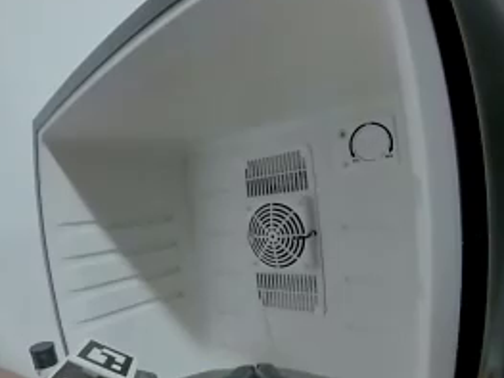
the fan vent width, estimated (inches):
2.9
